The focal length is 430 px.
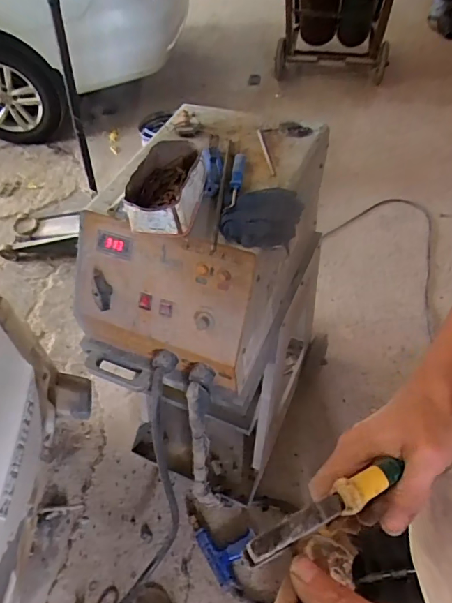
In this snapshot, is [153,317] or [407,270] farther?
[407,270]

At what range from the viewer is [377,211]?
6.857 feet

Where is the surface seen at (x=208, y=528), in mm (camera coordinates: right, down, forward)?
(-52, 689, 1299)

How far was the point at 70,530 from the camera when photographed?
52.53 inches

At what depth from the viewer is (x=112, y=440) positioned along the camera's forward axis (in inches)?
58.59

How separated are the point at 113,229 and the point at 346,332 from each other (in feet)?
3.714

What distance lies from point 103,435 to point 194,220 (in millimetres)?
1042

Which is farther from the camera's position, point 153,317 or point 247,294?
point 153,317

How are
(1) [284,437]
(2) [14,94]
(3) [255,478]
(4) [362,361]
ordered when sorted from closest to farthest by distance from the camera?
(3) [255,478]
(1) [284,437]
(4) [362,361]
(2) [14,94]

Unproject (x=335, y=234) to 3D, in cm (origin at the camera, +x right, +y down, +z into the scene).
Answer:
(50.8, -31.1, 197.9)

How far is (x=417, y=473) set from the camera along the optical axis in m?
0.303

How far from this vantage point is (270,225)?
0.703 m

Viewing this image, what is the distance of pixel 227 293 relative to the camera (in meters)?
0.732

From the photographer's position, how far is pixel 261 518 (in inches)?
51.64

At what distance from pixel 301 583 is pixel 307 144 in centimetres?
78.5

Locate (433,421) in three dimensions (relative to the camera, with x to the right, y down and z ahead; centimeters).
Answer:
(15.8, 9.2, 32.6)

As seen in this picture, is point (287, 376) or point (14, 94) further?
point (14, 94)

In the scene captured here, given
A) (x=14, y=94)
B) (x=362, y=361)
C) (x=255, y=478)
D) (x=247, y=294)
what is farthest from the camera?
(x=14, y=94)

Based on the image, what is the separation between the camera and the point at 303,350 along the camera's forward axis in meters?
1.455

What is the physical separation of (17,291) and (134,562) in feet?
4.072

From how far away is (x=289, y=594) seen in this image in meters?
0.247

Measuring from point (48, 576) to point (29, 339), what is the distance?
2.648 ft

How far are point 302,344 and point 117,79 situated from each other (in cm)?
174.8
